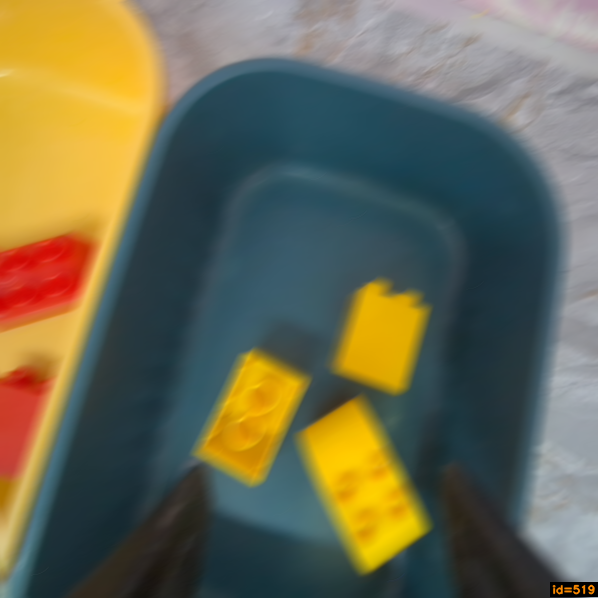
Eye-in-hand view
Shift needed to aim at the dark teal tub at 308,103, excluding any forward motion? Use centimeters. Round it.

Left 0 centimetres and up 9 centimetres.

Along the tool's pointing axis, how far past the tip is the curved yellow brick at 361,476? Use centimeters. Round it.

3 centimetres.

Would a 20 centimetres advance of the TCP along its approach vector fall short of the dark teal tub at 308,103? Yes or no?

No.

